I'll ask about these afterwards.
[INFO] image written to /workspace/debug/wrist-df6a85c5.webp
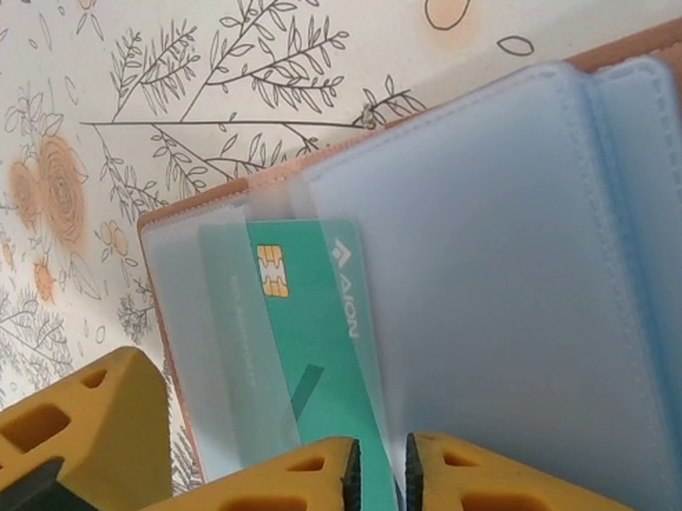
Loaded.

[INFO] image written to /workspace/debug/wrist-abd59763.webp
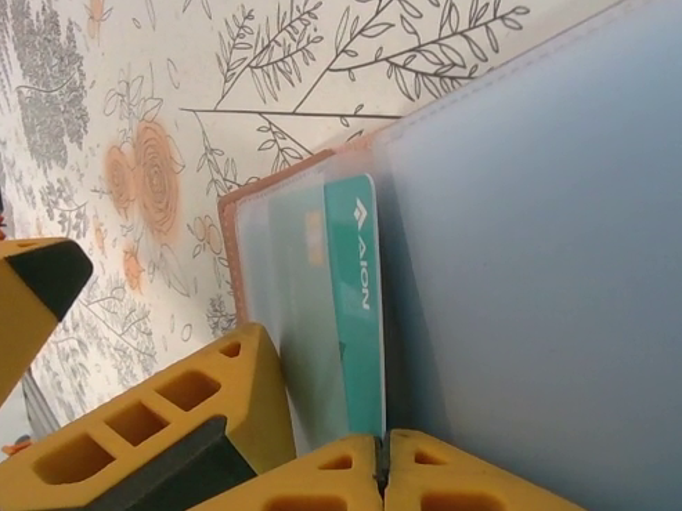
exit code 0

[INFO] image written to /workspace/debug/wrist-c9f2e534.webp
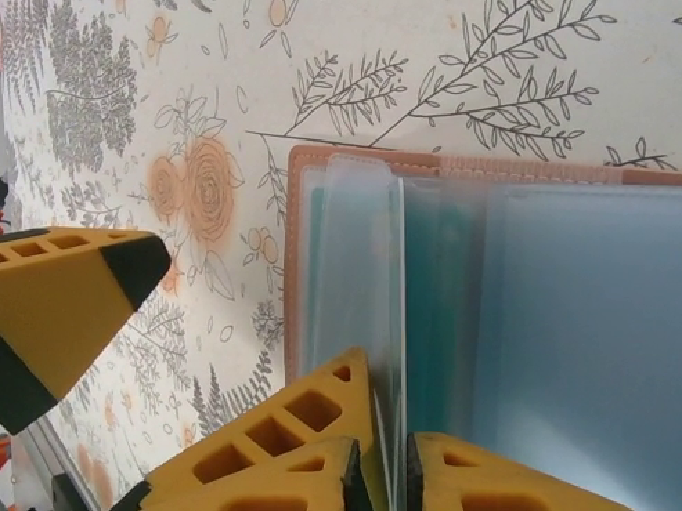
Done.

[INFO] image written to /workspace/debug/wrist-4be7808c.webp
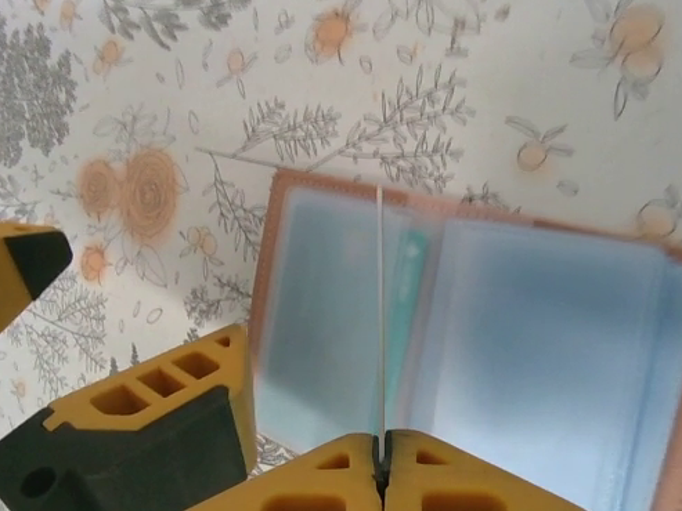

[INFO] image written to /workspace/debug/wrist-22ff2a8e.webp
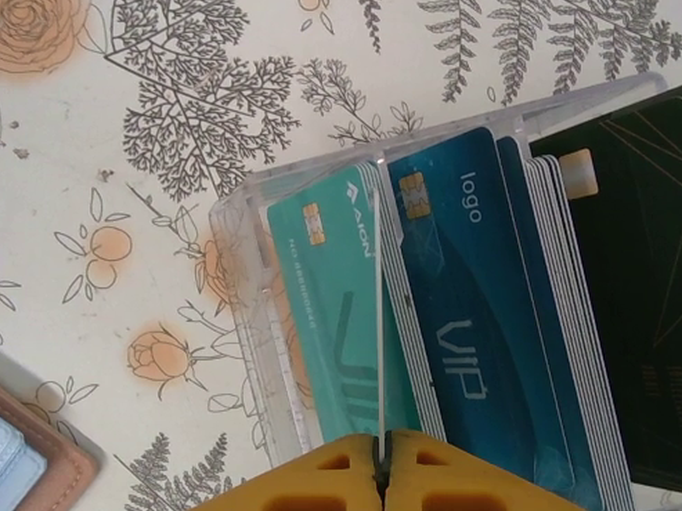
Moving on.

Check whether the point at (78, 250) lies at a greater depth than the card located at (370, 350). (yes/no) Yes.
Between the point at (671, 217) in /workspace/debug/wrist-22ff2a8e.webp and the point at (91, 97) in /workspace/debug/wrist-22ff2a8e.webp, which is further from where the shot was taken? point at (91, 97) in /workspace/debug/wrist-22ff2a8e.webp
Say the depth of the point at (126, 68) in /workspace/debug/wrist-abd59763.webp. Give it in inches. 8
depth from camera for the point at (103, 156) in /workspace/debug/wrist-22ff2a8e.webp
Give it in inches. 7
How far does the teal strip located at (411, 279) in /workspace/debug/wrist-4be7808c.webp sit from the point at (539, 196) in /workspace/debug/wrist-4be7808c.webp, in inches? 2
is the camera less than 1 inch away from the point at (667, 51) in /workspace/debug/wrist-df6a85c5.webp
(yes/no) No.
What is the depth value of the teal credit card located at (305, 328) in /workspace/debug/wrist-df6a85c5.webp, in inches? 4
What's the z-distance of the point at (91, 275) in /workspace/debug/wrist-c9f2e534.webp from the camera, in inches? 7
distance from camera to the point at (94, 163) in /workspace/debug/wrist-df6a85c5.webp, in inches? 8
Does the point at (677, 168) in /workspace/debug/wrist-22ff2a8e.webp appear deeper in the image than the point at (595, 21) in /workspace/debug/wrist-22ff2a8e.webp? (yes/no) No.
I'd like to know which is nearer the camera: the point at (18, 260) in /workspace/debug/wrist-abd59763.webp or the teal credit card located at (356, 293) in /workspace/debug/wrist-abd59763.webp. teal credit card located at (356, 293) in /workspace/debug/wrist-abd59763.webp
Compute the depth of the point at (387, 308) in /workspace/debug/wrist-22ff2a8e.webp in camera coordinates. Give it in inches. 5
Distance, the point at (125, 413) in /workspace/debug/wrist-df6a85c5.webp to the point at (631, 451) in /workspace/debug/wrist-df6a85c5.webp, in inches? 4
